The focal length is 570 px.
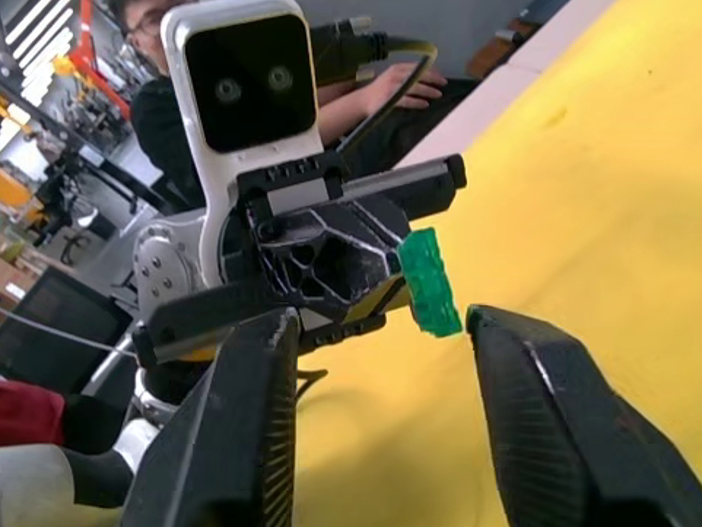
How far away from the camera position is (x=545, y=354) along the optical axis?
7.4 centimetres

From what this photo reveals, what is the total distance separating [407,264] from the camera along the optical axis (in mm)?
111

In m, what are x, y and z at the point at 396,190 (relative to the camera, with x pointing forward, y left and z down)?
(0.187, -0.015, -0.024)

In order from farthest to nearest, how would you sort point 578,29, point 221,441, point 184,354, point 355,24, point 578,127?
point 578,29 > point 578,127 > point 355,24 > point 184,354 > point 221,441

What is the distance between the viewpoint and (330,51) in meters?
0.205

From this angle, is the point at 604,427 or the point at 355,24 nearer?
the point at 604,427

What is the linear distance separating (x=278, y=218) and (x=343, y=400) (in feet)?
0.897

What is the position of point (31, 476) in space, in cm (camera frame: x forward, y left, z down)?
(30.0, 17.4, 11.6)

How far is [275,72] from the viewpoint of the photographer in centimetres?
18.4

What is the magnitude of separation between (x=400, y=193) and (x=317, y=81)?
0.054m

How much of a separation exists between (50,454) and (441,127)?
0.536m

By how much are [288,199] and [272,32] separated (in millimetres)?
52

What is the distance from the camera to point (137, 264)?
278 millimetres

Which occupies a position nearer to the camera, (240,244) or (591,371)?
(591,371)

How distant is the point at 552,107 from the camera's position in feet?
1.652

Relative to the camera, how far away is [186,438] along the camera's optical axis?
62mm

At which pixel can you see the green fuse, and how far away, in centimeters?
(431,282), 10.9 centimeters

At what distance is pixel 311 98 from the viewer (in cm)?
19.1
